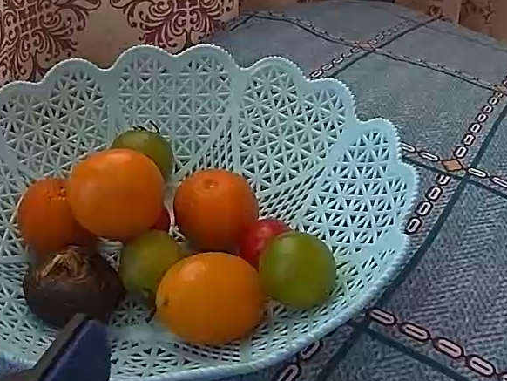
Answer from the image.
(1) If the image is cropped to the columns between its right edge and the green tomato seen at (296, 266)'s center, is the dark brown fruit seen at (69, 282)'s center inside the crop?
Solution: no
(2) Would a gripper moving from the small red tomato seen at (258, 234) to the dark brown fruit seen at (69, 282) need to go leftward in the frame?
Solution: yes
